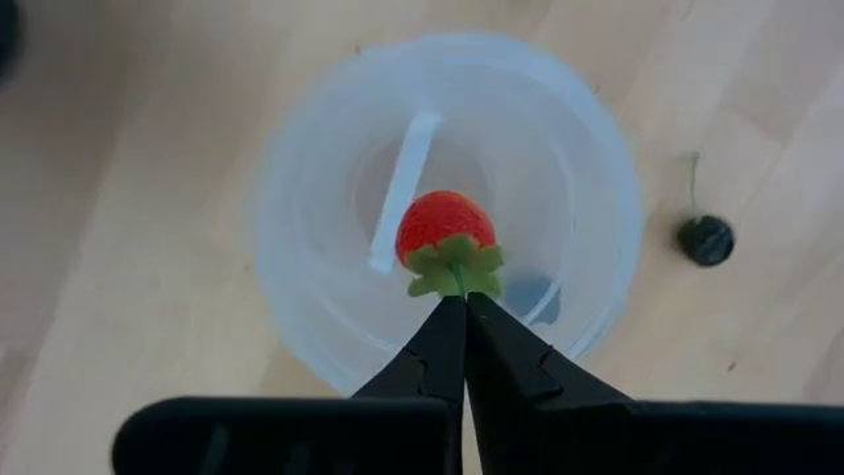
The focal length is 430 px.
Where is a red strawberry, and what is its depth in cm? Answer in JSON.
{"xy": [458, 263], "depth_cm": 11.9}
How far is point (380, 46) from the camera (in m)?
0.180
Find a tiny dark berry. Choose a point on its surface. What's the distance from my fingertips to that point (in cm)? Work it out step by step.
Where the fingertips would meet: pixel (465, 317), depth ≈ 11.0 cm
Tiny dark berry: pixel (704, 232), depth ≈ 20.4 cm
Ahead = object depth − fingertip depth = 20.4 − 11.0 = 9.4 cm
Right of the fingertips ≈ 12.4 cm
Down from the fingertips ≈ -2.4 cm
Total distance = √(ahead² + right² + down²) = √(9.4² + 12.4² + (-2.4)²) = 15.7 cm
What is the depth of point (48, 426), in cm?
19.7
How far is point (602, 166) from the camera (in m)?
0.200
